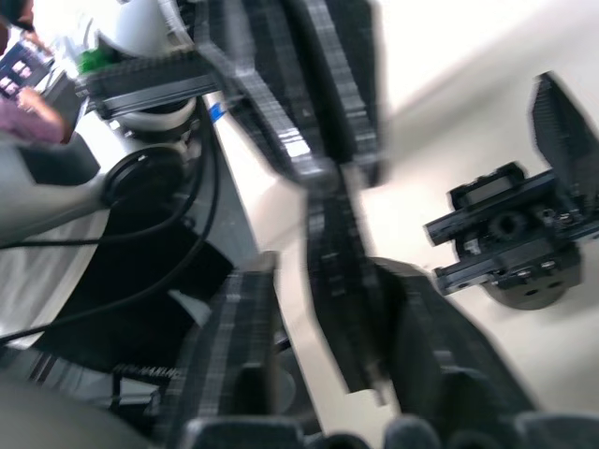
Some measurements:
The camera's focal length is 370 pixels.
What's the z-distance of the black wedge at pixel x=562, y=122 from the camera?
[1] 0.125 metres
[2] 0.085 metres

1

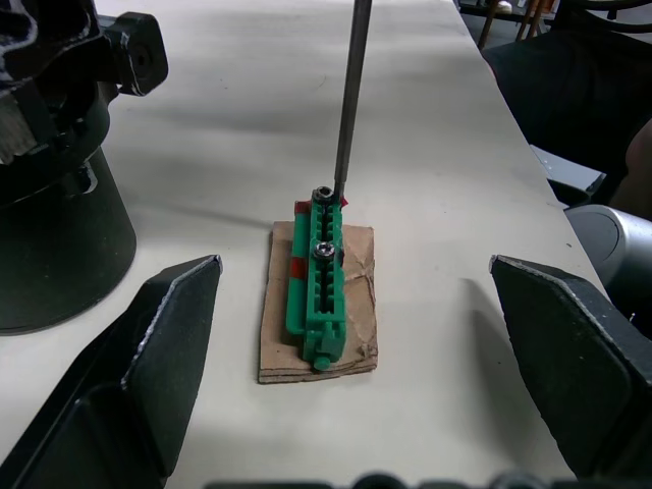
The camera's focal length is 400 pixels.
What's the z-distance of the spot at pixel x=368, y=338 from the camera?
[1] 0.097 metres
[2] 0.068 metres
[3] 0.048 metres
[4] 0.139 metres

1

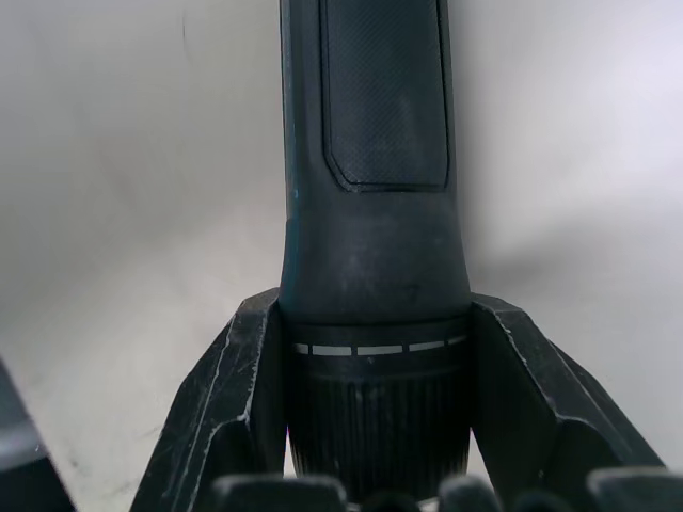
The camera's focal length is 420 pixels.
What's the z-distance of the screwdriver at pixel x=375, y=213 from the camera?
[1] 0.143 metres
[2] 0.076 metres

2

